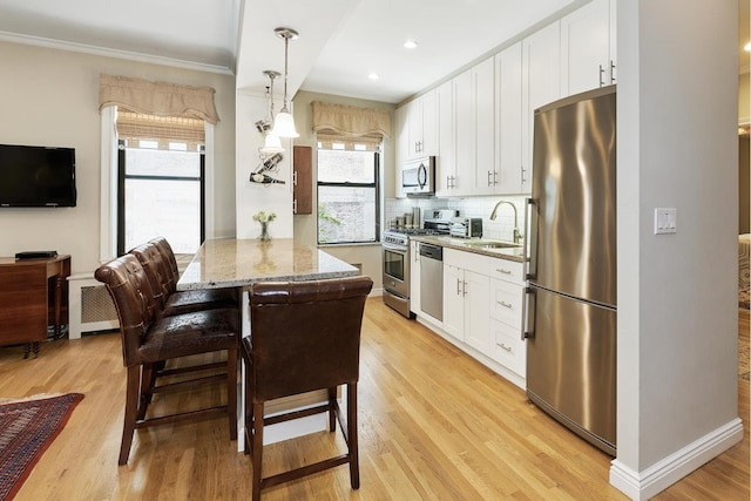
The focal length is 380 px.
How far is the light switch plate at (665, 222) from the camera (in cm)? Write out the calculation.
Endpoints: (665, 207), (665, 234)
Actual span ≈ 11.7 cm
Apparent span = 234 - 207 = 27 px
Depth = focal length · actual span / apparent span = 380 · 11.7 / 27 = 164.7 cm
